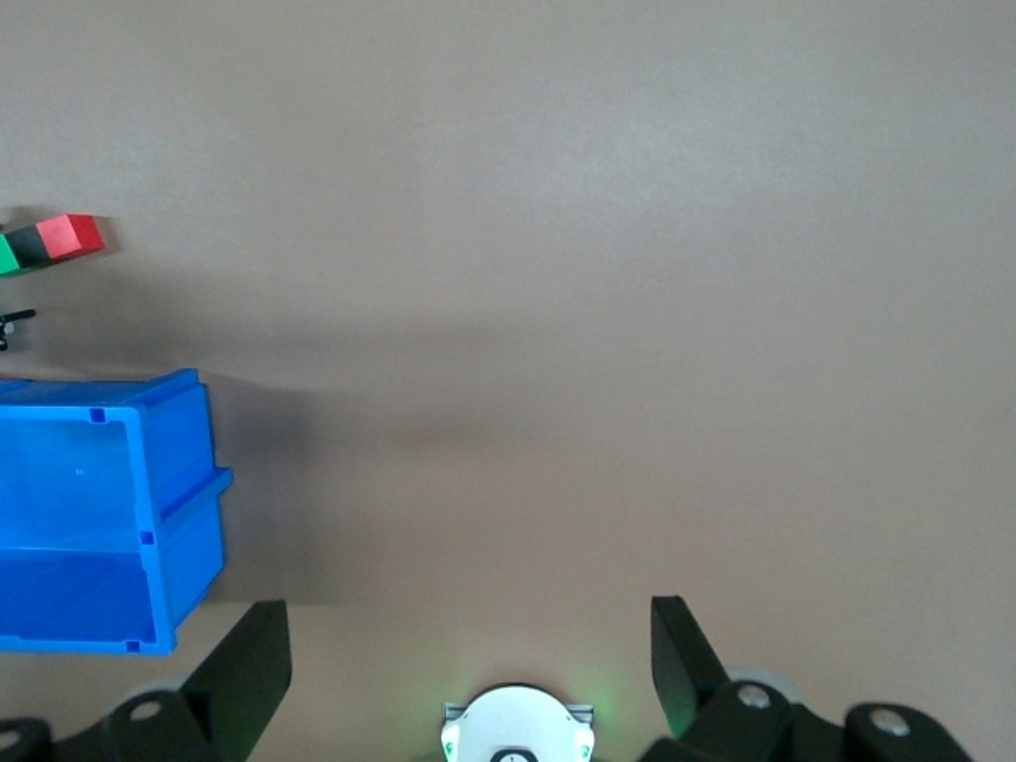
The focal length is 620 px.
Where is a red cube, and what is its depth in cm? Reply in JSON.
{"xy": [69, 234], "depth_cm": 60.3}
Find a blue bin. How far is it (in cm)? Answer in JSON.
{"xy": [111, 480], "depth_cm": 69.8}
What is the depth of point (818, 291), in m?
0.613
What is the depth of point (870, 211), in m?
0.593
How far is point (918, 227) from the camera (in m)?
0.594
